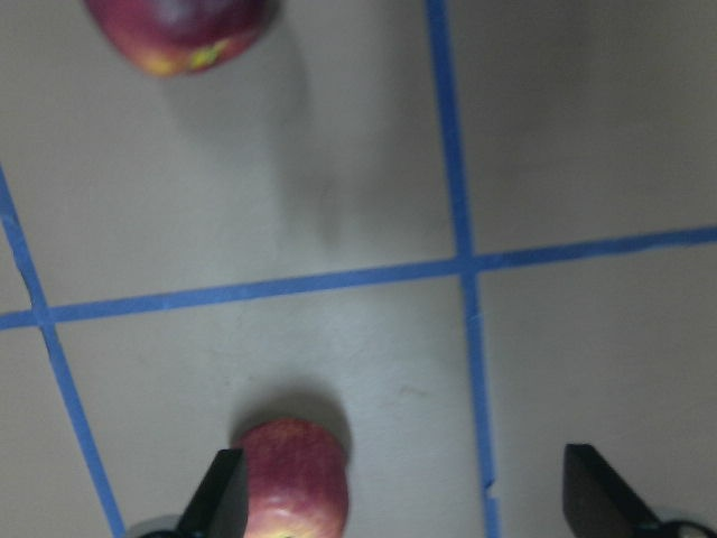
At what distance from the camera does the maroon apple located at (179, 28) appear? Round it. Around 21 centimetres.
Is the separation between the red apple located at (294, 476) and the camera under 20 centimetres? no
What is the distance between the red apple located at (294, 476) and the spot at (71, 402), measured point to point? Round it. Best guess: 15 centimetres.
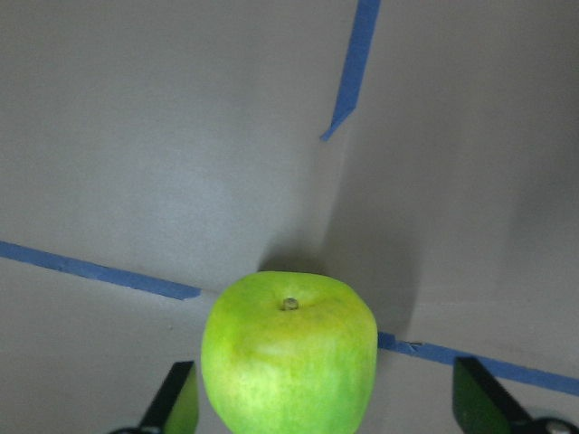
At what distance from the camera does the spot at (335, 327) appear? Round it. Around 17 centimetres.
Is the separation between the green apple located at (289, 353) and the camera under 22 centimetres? yes
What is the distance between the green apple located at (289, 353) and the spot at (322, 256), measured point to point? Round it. Best guess: 7 centimetres.
